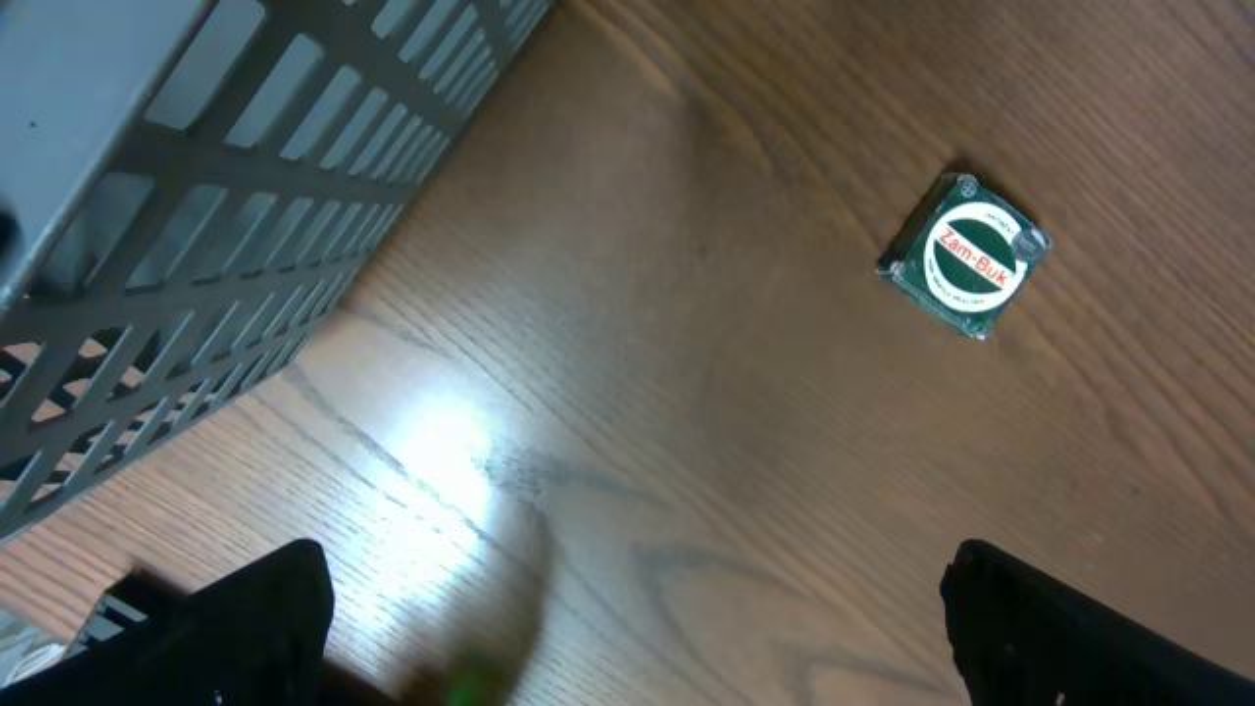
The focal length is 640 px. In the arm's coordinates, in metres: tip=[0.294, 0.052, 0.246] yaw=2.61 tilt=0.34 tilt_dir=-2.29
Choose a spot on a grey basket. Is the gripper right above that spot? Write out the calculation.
Grey basket: pixel (185, 255)
Going straight down, the gripper lands at: (598, 358)
Offset right in the picture ~ -0.101 m
Offset up in the picture ~ 0.049 m
Picture right, in the arm's axes = (cos(yaw), sin(yaw)) = (cos(2.61), sin(2.61)) = (-0.862, 0.507)
Picture up, in the arm's axes = (-sin(yaw), cos(yaw)) = (-0.507, -0.862)
Move = offset right * picture right + offset up * picture up = -0.101 * (-0.862, 0.507) + 0.049 * (-0.507, -0.862) = (0.062, -0.093) m
Target = tip + move = (0.294, 0.052) + (0.062, -0.093) = (0.356, -0.041) m
Length of the move = sqrt(0.062**2 + (-0.093)**2) = 0.112 m
Lined up (within 0.02 m)? 0.112 >= 0.02, so no
